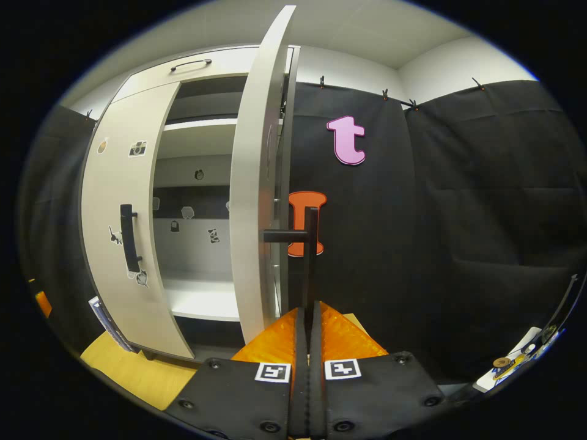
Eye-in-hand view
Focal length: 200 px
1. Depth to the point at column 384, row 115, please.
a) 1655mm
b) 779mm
b)
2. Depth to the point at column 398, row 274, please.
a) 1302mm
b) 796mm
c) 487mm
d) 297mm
b)
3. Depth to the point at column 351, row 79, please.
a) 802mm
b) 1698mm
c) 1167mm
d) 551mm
a)
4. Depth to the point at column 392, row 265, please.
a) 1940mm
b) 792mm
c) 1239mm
b)
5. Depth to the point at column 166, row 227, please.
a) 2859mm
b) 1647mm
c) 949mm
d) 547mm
d)
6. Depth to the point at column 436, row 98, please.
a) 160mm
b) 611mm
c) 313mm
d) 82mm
b)
